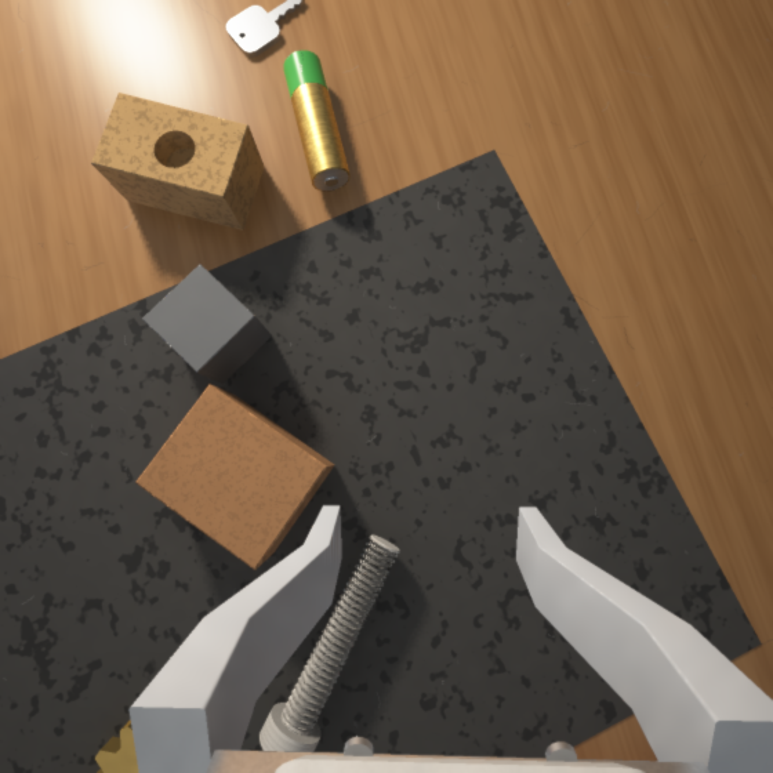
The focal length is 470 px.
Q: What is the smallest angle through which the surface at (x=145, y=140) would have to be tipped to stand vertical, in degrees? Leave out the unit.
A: 90
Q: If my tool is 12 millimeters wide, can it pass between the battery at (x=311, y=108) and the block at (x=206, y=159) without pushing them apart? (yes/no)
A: Yes
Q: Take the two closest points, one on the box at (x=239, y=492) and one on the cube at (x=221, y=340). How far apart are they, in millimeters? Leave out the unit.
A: 8
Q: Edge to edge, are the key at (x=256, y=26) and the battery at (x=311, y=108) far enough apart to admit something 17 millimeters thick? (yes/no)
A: Yes
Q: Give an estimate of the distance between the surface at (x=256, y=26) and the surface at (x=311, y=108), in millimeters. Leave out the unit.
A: 76
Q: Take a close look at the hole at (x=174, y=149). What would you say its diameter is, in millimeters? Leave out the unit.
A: 20
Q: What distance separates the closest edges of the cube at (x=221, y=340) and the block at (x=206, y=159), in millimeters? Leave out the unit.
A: 35
